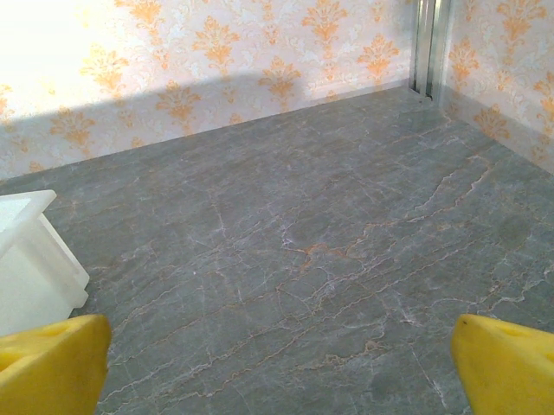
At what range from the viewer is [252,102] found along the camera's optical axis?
477 mm

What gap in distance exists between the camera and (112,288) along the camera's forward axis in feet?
0.821

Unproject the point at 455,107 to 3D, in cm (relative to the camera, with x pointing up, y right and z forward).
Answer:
(13.3, 24.0, 46.0)

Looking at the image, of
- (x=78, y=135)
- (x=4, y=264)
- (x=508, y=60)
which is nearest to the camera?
(x=4, y=264)

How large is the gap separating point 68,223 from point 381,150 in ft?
1.046

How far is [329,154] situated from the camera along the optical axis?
35.3 centimetres

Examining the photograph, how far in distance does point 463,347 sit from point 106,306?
229mm

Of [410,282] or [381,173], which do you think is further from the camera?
[381,173]

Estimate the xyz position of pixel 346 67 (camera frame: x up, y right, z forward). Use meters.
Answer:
(0.194, 0.093, 0.475)

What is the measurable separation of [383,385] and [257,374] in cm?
6.5

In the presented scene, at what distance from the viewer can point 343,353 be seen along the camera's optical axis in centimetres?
18.4

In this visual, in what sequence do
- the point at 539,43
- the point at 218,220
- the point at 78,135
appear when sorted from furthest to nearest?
the point at 78,135 → the point at 539,43 → the point at 218,220

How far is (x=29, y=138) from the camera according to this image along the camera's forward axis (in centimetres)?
44.5

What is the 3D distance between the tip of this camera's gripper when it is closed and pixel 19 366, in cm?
5.8

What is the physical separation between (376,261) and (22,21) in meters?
0.453

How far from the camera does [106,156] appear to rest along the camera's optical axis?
1.450 ft

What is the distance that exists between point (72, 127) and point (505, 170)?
502mm

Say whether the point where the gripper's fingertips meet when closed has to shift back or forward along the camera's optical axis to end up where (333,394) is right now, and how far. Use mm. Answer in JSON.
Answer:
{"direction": "forward", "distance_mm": 74}

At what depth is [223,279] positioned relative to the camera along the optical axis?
0.787 ft

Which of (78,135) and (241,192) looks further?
(78,135)

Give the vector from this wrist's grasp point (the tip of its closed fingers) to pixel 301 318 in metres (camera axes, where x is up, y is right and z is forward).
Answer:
(-0.034, 0.012, 0.112)

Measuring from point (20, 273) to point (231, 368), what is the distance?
0.133 metres

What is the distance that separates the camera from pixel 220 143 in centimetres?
41.6

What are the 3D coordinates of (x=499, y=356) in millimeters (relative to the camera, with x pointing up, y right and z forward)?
(-34, 49, 75)

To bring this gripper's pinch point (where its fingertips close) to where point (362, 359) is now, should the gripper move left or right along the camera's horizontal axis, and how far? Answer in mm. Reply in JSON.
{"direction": "right", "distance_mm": 43}

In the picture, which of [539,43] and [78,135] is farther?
[78,135]

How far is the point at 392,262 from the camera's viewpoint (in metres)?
0.228
